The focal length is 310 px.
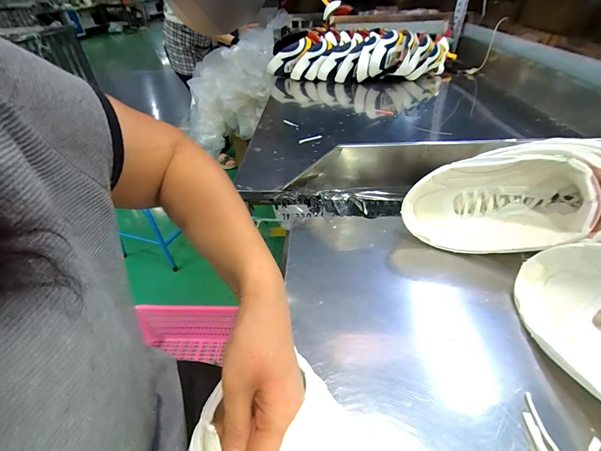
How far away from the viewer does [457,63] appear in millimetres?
1448

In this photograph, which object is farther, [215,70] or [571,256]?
[215,70]

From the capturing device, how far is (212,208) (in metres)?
0.303

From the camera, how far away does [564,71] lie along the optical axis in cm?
102.0

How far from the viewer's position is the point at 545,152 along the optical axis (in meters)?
0.411

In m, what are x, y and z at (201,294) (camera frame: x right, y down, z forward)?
(-0.519, 0.360, 1.604)

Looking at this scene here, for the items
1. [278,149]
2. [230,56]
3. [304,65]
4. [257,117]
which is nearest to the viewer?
[278,149]

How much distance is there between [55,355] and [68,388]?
1.9 centimetres

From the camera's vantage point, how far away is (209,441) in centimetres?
22.1

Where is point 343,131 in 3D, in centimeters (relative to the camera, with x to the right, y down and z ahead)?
(11.8, -25.5, 83.1)

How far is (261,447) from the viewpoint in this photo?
21.4cm

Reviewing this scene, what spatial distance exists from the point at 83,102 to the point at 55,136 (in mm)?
38

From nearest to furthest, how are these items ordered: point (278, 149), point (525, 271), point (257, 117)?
1. point (525, 271)
2. point (278, 149)
3. point (257, 117)

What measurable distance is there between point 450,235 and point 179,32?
201.2 cm

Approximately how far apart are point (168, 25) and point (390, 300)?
2.113 metres

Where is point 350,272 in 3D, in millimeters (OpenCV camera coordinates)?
(72, 68, 442)

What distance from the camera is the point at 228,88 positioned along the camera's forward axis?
5.366 feet

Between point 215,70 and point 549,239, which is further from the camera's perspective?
point 215,70

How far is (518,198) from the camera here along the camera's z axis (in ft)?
1.556

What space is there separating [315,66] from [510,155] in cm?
99.6

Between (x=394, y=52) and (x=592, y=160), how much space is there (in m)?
0.962

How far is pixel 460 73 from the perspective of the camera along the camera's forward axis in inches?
51.23

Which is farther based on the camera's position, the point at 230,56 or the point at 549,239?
the point at 230,56
